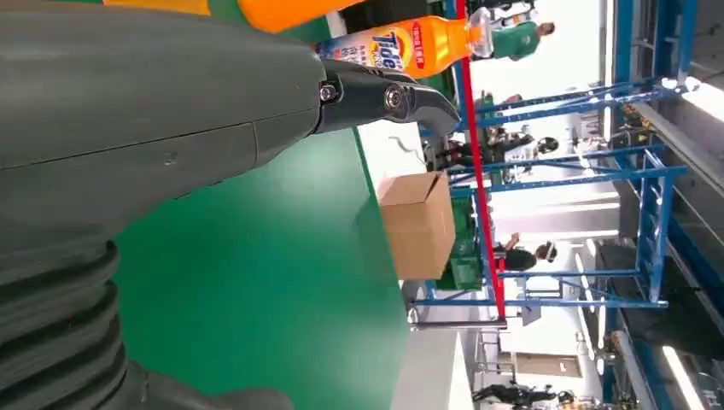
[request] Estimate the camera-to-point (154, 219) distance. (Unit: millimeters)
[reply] 325 mm
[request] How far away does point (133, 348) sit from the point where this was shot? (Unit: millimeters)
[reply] 298 mm
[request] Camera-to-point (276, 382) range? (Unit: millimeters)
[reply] 457 mm
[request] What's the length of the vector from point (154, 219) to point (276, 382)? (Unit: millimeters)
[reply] 255 mm
